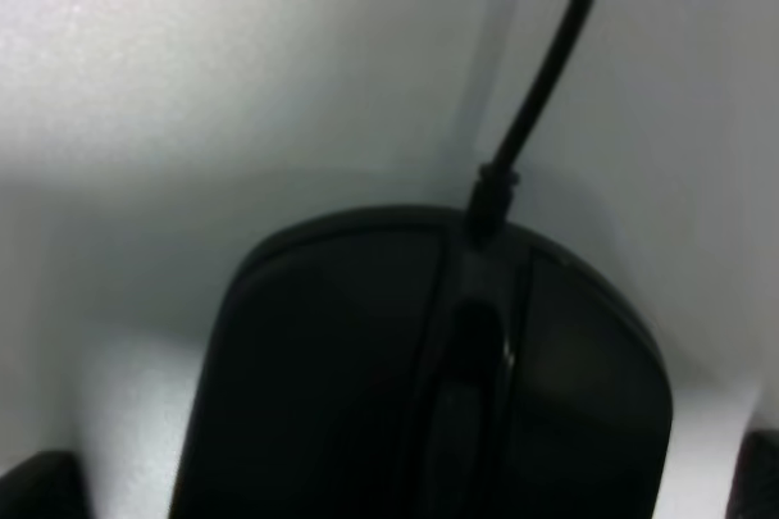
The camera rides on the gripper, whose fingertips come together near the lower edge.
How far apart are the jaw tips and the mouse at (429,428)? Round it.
0.03 m
